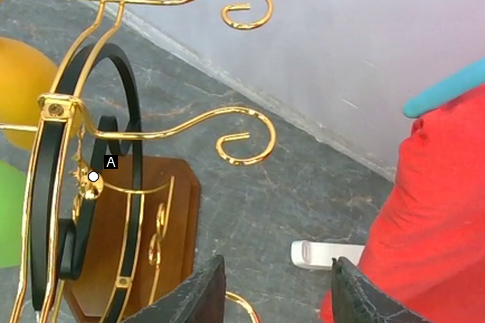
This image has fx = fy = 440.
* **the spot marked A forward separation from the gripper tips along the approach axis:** 0.15 m.
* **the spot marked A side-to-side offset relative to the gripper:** Left by 0.14 m.
